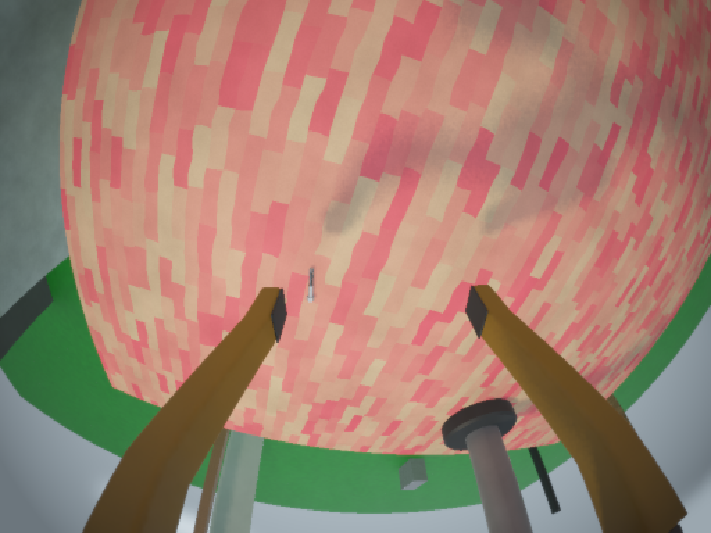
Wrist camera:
3D dist the point at (99, 149) to the bolt located at (310, 285) - 17.7 cm
greater camera distance (the point at (474, 147), the point at (236, 286)) - the point at (236, 286)
the bolt located at (310, 285) distance from viewpoint - 18.6 cm
spatial distance the point at (286, 267) to the point at (236, 286) - 4.0 cm
front-most of the point at (233, 160), the point at (286, 267) - the point at (233, 160)
the point at (99, 149) camera range - 13.3 cm
